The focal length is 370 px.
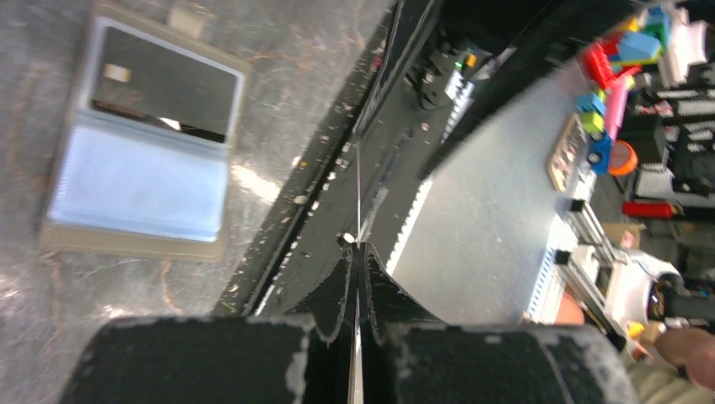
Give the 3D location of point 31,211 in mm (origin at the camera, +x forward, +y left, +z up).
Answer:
(214, 196, -5)

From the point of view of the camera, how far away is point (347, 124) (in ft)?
1.186

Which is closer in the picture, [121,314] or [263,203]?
[121,314]

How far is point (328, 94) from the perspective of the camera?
344 millimetres

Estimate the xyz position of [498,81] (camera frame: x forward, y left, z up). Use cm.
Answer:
(14.4, -5.4, 4.9)

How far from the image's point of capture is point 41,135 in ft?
0.706

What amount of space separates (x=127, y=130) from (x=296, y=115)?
133 millimetres

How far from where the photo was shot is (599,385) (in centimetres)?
3.0

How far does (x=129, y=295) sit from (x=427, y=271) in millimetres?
312

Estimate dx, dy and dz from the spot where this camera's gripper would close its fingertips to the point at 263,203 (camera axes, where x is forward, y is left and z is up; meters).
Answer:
(0.159, 0.082, 0.019)

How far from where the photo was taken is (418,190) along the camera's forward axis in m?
0.426

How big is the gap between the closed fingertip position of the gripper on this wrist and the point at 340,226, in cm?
21.2

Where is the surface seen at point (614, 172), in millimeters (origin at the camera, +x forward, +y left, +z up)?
(744, -515, 65)

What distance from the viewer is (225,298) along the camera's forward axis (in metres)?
0.294

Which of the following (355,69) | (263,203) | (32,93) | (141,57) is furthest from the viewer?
(355,69)

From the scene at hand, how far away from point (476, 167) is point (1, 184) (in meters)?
0.469

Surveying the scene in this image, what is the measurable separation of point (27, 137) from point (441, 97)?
0.377m

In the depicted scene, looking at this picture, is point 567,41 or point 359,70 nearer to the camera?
point 567,41

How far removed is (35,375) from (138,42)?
218 mm

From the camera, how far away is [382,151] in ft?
1.277

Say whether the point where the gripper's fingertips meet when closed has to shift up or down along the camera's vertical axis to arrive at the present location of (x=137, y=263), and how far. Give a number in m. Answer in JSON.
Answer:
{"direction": "down", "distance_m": 0.023}

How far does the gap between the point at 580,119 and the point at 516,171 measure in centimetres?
25.7

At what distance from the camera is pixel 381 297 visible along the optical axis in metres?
0.088

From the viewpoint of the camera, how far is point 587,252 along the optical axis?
74.9 centimetres

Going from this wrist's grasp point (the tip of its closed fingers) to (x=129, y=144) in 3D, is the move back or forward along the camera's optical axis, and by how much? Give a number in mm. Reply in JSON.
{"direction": "forward", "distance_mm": 83}

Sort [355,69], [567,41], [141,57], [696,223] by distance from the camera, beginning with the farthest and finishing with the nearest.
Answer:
[696,223] → [355,69] → [141,57] → [567,41]

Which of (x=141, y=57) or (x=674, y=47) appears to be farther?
(x=674, y=47)
